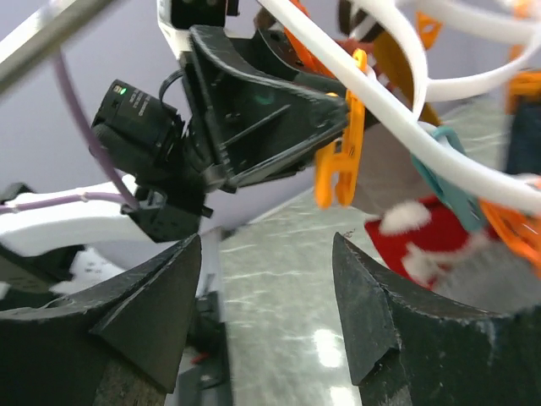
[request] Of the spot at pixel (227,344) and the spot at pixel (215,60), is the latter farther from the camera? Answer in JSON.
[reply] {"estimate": false}
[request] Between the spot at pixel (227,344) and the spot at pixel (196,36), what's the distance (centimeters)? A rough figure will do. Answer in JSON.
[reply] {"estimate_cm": 61}
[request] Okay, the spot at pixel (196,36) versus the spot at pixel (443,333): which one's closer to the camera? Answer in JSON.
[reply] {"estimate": "spot at pixel (443,333)"}
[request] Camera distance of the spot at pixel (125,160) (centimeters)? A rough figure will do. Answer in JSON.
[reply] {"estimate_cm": 27}
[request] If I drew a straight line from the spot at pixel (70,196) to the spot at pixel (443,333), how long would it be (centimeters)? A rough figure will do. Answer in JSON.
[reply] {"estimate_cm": 40}
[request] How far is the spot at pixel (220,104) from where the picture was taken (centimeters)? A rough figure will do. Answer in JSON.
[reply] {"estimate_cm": 20}
